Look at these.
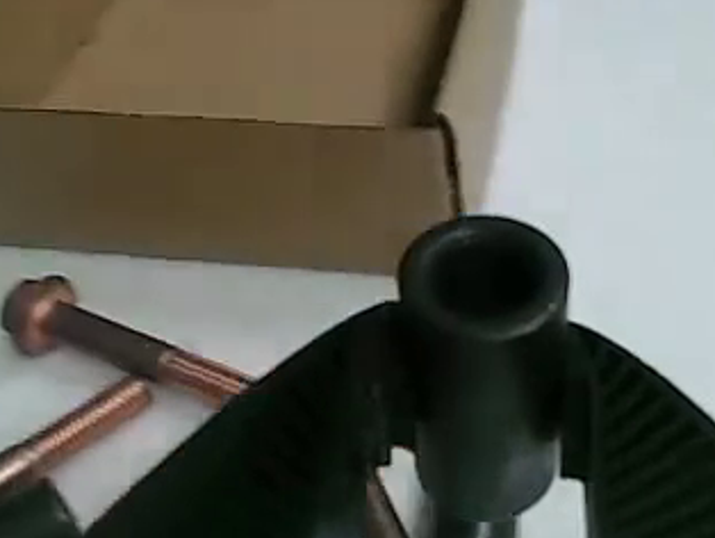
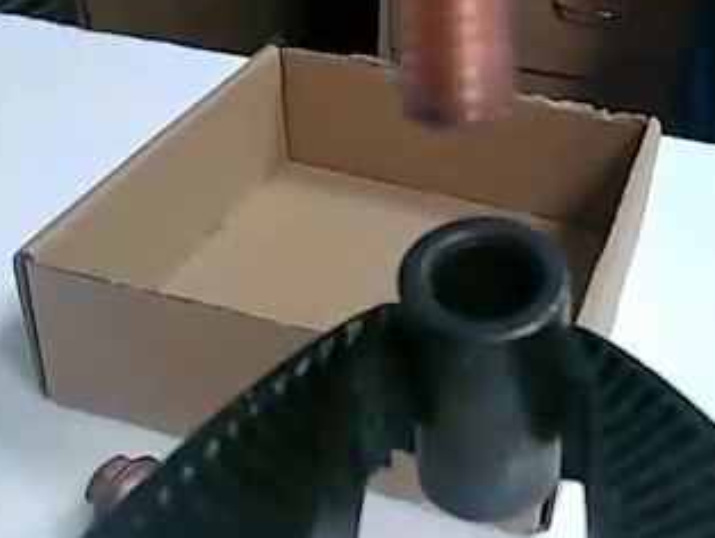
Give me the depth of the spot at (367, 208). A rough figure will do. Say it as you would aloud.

thirty-nine centimetres

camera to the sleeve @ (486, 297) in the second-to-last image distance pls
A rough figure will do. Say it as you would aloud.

thirteen centimetres

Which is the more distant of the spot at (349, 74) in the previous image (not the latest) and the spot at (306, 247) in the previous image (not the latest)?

the spot at (349, 74) in the previous image (not the latest)

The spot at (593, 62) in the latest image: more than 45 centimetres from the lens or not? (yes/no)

yes

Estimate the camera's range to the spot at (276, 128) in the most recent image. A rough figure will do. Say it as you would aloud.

forty-one centimetres

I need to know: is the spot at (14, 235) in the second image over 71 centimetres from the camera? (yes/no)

no

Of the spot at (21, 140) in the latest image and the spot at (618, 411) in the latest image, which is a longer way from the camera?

the spot at (21, 140) in the latest image

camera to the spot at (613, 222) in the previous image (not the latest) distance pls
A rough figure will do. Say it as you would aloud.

twenty-eight centimetres

